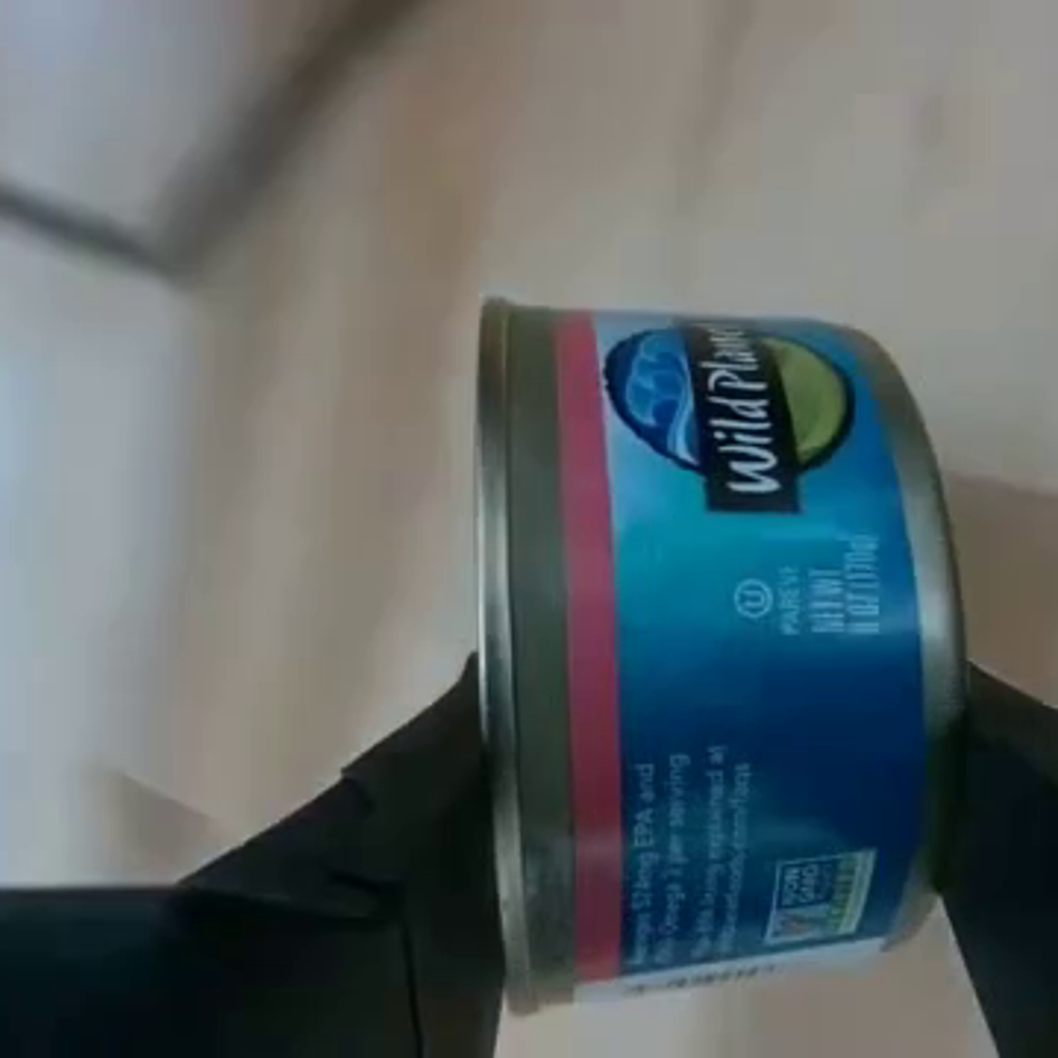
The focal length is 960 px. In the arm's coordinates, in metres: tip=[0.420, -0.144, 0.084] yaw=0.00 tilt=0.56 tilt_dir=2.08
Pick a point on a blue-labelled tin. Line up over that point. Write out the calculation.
Blue-labelled tin: pixel (715, 662)
Spot straight below the gripper: (717, 705)
Gap right in the image ≈ 0.006 m
Gap up in the image ≈ 0.004 m
Image right, in the arm's axes = (cos(yaw), sin(yaw)) = (cos(0.00), sin(0.00)) = (1.000, 0.000)
Image up, in the arm's axes = (-sin(yaw), cos(yaw)) = (0.000, 1.000)
Move = gap right · image right + gap up · image up = 0.006 · (1.000, 0.000) + 0.004 · (0.000, 1.000) = (0.006, 0.004) m
New position = tip + move = (0.420, -0.144) + (0.006, 0.004) = (0.426, -0.140) m
Length of the move = √(0.006² + 0.004²) = 0.007 m
Already lined up (within 0.02 m)? 0.007 < 0.02, so yes
